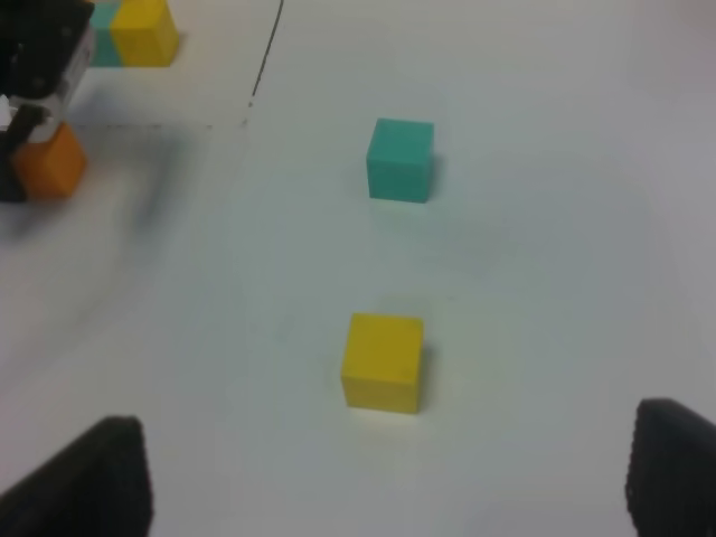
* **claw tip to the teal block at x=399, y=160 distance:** 303 millimeters.
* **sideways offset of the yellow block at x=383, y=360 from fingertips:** 9 millimeters to the right.
